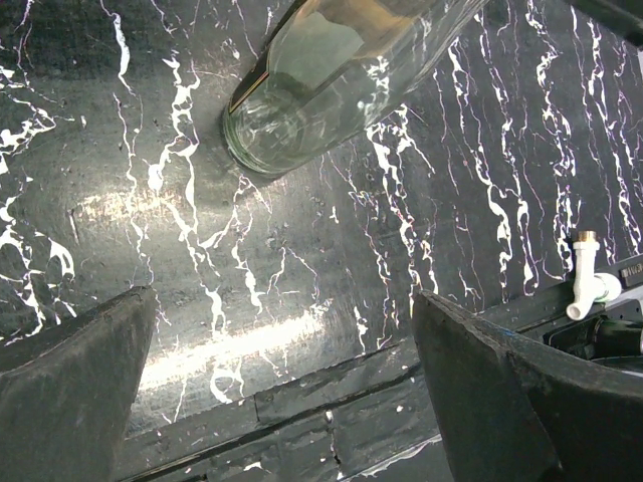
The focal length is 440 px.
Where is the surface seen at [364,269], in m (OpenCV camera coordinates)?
(0.039, 0.027, 0.413)

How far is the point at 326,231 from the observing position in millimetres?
395

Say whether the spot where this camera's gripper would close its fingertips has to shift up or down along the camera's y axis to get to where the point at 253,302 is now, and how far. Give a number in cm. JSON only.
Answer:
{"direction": "down", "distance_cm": 3.2}

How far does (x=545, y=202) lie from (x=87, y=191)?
51.2cm

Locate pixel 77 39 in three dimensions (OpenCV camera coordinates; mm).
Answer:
(-180, -149, 306)

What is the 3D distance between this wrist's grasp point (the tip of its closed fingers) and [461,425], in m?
0.067

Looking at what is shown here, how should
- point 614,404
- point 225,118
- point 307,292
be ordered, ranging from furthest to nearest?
point 307,292 > point 225,118 > point 614,404

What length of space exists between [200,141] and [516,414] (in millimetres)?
313

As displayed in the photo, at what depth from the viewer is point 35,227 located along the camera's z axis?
0.281 metres

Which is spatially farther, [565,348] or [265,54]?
[565,348]

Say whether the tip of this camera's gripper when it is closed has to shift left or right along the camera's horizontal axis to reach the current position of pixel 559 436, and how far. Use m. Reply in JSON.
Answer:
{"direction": "right", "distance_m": 0.054}

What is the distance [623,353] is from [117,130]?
22.86 inches

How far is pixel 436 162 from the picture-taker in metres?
0.471

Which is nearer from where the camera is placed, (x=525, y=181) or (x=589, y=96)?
(x=525, y=181)

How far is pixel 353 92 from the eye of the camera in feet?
0.780

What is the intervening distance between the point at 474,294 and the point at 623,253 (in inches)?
11.74

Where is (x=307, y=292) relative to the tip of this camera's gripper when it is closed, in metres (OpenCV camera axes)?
(0.001, 0.026, 0.232)

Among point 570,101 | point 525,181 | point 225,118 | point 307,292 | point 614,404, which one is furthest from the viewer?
point 570,101

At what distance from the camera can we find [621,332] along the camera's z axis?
0.527 m

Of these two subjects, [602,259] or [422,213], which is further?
[602,259]

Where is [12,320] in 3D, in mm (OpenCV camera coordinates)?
(-205, 53, 270)

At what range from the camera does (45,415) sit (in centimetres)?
7.7

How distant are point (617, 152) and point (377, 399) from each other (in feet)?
1.702

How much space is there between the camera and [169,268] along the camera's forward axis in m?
0.323

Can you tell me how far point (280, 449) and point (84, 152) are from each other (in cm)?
28.1

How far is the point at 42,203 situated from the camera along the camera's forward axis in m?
0.285

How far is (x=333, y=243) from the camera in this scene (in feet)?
1.306
